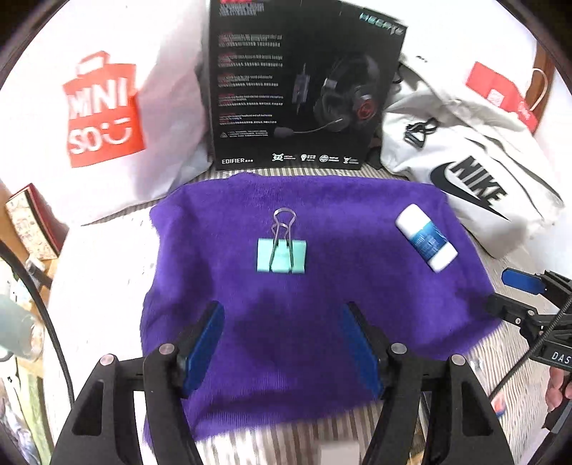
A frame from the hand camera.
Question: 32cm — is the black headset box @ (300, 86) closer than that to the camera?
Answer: Yes

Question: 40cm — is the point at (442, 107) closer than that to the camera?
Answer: Yes

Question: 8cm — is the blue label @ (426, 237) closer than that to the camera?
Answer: No

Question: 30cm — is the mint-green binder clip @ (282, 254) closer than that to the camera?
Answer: Yes

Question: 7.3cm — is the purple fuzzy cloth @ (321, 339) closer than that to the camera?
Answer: No

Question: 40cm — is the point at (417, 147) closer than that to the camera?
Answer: Yes

